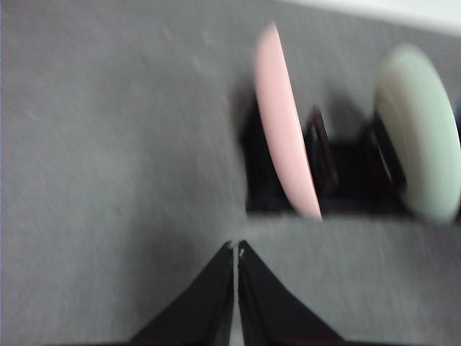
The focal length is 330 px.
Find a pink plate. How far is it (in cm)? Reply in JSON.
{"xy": [274, 93], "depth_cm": 26.2}
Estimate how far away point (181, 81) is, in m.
0.47
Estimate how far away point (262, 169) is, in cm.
33.7
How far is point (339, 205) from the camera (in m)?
0.39
